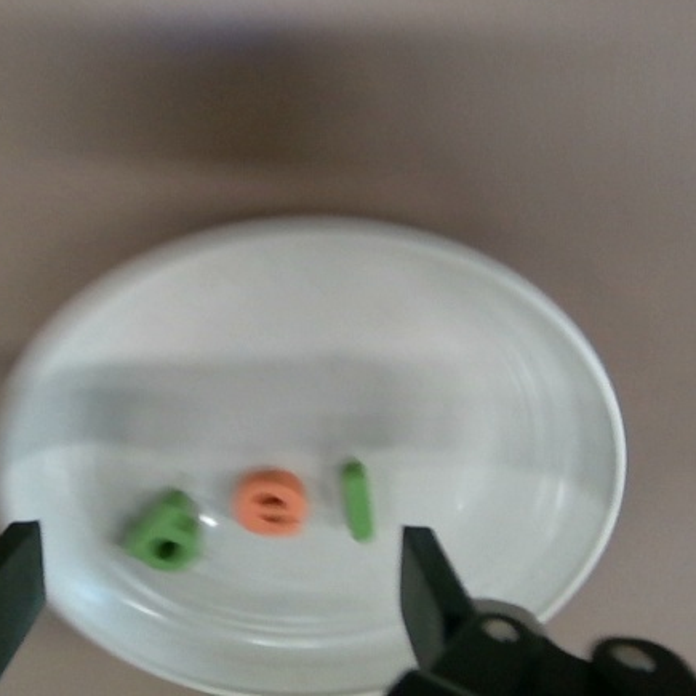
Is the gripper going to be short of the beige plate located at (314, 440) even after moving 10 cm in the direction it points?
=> no
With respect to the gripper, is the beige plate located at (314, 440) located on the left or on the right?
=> Right!
